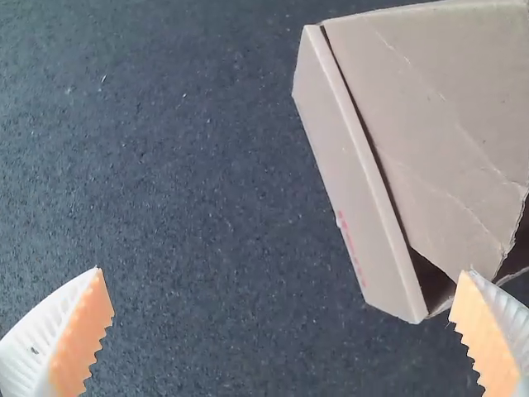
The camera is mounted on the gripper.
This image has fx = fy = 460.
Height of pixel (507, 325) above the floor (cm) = 15
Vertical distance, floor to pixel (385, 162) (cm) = 9
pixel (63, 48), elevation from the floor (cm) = 0
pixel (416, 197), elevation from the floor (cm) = 10
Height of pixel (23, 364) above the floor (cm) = 16
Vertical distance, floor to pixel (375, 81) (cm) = 10
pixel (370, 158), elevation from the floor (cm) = 8
